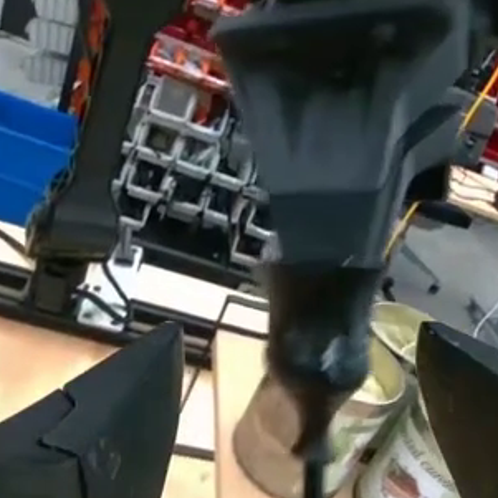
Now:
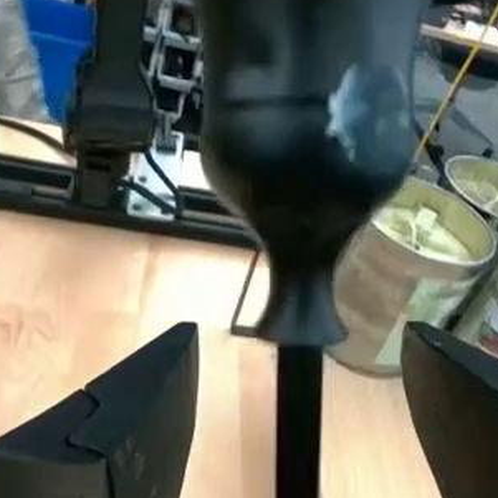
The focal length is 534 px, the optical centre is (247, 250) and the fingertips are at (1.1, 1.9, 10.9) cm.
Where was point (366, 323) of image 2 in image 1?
[286, 452]
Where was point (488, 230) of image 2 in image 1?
[400, 373]
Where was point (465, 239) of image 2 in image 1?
[381, 378]
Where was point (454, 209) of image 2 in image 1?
[373, 350]
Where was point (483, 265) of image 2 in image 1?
[392, 405]
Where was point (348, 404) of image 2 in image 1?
out of view
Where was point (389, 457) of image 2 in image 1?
out of view
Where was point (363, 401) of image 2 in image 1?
out of view
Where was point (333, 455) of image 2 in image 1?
out of view
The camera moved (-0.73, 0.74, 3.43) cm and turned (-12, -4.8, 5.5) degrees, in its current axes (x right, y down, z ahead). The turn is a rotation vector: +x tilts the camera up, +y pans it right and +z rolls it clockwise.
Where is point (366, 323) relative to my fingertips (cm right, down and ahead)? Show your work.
Same point in image 1: (286, 452)
Lens distortion: small
Without the rotation = (286, 452) rotated by (12, 4.8, -5.5) degrees = (341, 327)
Shift in x = 341 − 366 = -25 px
Pixels from centre = 341 − 247 = 94 px
Depth = (focal length × move right − pixels from centre × move ahead) ÷ shift = (534 × (-0.73) − 94 × 3.43) ÷ (-25) = (-389.82 − 322.42) ÷ (-25) = -712.24 ÷ (-25) = 28.5 cm
Right of the camera = (x − centre x) × depth ÷ focal length = (366 − 247) × 28.5 ÷ 534 = 6.4 cm
Down from the camera = (y − centre y) × depth ÷ focal length = (323 − 250) × 28.5 ÷ 534 = 3.9 cm
Offset = (right, down, depth) − fingertips = (6.4, 3.9, 28.5) − (1.1, 1.9, 10.9) = (5.3, 2.0, 17.6) cm
Between the fingers? no
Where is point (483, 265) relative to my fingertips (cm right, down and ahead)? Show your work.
Same point in image 1: (392, 405)
Lens distortion: small
Without the rotation = (392, 405) rotated by (12, 4.8, -5.5) degrees = (444, 275)
Shift in x = 444 − 483 = -39 px
Pixels from centre = 444 − 247 = 197 px
Depth = (focal length × move right − pixels from centre × move ahead) ÷ shift = (534 × (-0.73) − 197 × 3.43) ÷ (-39) = (-389.82 − 675.71) ÷ (-39) = -1065.53 ÷ (-39) = 27.3 cm
Right of the camera = (x − centre x) × depth ÷ focal length = (483 − 247) × 27.3 ÷ 534 = 12.1 cm
Down from the camera = (y − centre y) × depth ÷ focal length = (265 − 250) × 27.3 ÷ 534 = 0.8 cm
Offset = (right, down, depth) − fingertips = (12.1, 0.8, 27.3) − (1.1, 1.9, 10.9) = (11.0, -1.1, 16.4) cm
Between the fingers? no
